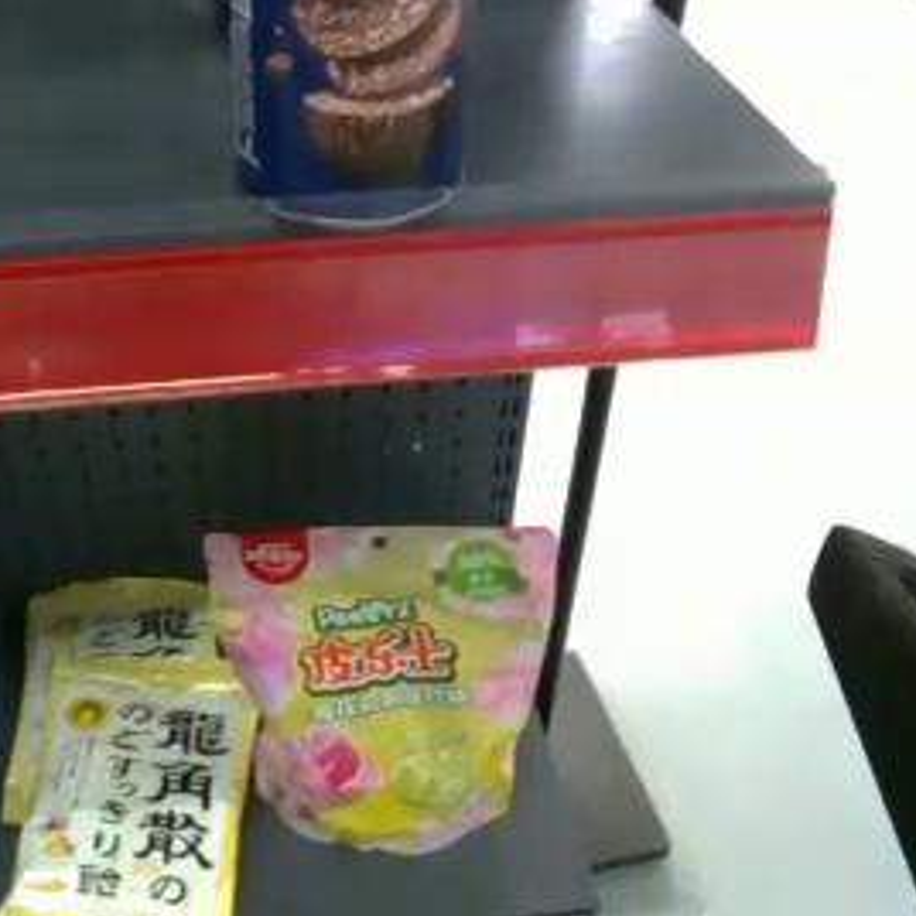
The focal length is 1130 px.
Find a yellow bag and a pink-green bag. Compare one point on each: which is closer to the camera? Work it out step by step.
Yellow bag: at (135, 794), depth ≈ 67.1 cm
Pink-green bag: at (384, 675), depth ≈ 60.1 cm
Comparison: 60.1 < 67.1
Answer: pink-green bag
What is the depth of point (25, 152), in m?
0.35
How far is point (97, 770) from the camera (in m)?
0.68
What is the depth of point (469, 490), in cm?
81.4
